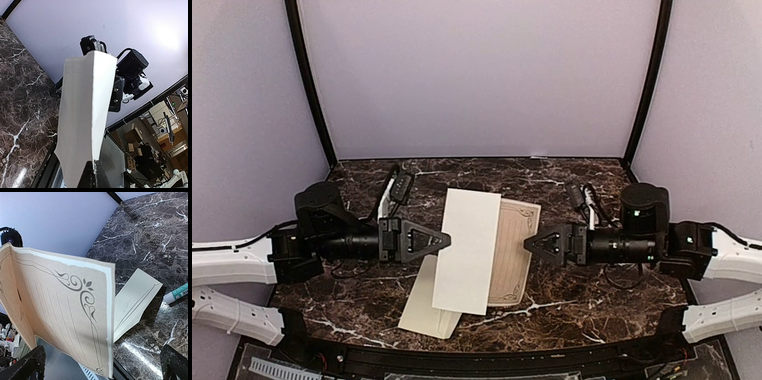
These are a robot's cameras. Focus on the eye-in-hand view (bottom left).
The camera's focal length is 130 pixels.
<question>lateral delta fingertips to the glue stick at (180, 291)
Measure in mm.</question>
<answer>Right by 175 millimeters</answer>
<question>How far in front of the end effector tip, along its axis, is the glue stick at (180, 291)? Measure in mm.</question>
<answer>175 millimeters</answer>
